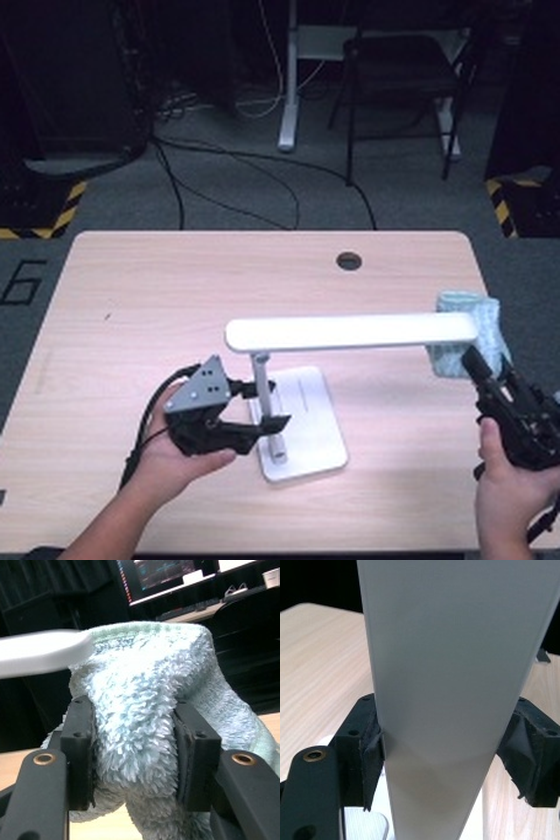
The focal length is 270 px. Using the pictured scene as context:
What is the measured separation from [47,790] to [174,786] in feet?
0.135

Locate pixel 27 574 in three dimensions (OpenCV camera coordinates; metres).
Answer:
(-1.011, -1.137, 2.277)

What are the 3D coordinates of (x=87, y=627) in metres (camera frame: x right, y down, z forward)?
(-0.449, -0.623, 2.235)

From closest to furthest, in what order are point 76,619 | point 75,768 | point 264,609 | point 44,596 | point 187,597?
point 75,768 → point 264,609 → point 44,596 → point 187,597 → point 76,619

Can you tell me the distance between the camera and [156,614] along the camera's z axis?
81.35 inches

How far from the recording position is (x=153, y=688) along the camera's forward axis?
9.2cm

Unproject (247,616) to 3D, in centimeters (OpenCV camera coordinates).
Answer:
(51.1, -40.1, 136.3)

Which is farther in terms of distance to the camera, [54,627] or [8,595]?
[8,595]

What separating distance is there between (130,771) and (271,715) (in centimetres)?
52.5

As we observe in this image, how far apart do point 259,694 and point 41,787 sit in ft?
6.966

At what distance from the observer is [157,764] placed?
0.081 metres

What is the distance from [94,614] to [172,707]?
215.4 cm

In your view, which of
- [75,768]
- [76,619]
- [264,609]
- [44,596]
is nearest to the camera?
[75,768]

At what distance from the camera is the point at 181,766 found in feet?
0.273

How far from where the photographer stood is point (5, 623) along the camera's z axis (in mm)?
1573

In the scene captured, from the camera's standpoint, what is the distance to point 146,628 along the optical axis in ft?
0.396

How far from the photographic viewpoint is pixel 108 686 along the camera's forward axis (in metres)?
0.097

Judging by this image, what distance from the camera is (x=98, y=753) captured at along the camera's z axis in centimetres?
8.4

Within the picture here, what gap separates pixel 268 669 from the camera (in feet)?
4.807

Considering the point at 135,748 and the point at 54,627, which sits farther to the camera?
the point at 54,627

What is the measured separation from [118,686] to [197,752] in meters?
0.035

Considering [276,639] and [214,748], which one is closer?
[214,748]

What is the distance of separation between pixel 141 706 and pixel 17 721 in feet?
5.765
